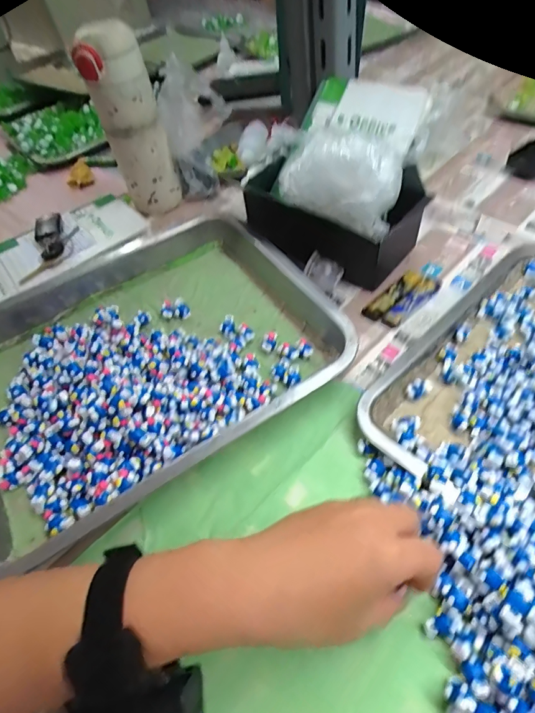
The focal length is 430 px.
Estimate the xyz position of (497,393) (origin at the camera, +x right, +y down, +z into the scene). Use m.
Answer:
(0.192, 0.031, 0.360)

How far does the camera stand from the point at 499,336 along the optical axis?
0.404 meters

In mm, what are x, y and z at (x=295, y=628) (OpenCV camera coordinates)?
(14, 136, 215)

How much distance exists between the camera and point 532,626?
0.806ft

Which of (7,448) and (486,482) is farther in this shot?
(7,448)

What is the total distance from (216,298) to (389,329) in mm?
185

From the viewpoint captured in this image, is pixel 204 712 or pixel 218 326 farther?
pixel 218 326

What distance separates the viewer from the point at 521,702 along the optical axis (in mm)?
233

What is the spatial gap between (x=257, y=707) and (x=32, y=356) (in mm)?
340

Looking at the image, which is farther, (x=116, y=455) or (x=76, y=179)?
(x=76, y=179)

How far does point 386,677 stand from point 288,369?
0.777 feet

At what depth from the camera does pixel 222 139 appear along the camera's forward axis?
653 mm

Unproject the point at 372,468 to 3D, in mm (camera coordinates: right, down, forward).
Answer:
(82, 87, 335)

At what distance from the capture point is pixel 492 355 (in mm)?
387

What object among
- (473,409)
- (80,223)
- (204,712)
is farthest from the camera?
(80,223)

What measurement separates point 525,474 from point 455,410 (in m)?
0.068

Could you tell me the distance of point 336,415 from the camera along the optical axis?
0.376m

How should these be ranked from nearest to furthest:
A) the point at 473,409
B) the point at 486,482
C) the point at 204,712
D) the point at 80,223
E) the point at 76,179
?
the point at 204,712 → the point at 486,482 → the point at 473,409 → the point at 80,223 → the point at 76,179

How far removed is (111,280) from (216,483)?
0.902 feet

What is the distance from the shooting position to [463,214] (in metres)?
0.540

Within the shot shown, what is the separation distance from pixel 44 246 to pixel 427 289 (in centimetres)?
44.8

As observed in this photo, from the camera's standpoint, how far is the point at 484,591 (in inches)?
10.25

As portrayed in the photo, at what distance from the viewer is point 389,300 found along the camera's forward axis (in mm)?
447
